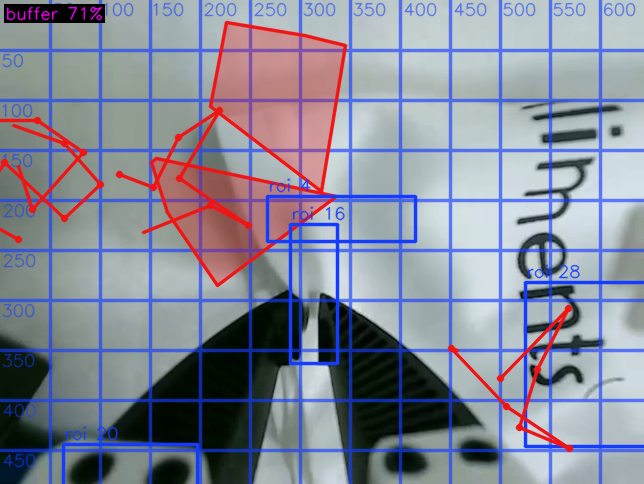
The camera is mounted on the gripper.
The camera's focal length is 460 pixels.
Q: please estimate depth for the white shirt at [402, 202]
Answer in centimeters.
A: The white shirt at [402, 202] is at a depth of 13 cm.
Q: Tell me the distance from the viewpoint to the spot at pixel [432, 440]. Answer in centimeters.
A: The estimated depth of the spot at pixel [432, 440] from the camera is 8 cm.
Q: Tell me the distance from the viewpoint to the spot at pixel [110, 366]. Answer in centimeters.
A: Measured from the camera, the spot at pixel [110, 366] is 15 cm away.
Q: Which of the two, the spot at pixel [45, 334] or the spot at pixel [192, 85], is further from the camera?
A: For the spot at pixel [45, 334] versus the spot at pixel [192, 85], the deeper object is the spot at pixel [45, 334].
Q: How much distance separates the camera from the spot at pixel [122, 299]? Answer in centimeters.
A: From the lens, the spot at pixel [122, 299] is about 14 cm away.
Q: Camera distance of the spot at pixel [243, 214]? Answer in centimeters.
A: The camera sees the spot at pixel [243, 214] at a depth of 14 cm.
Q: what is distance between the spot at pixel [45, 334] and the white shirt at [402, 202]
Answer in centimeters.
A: The distance from the spot at pixel [45, 334] to the white shirt at [402, 202] is 12 cm.
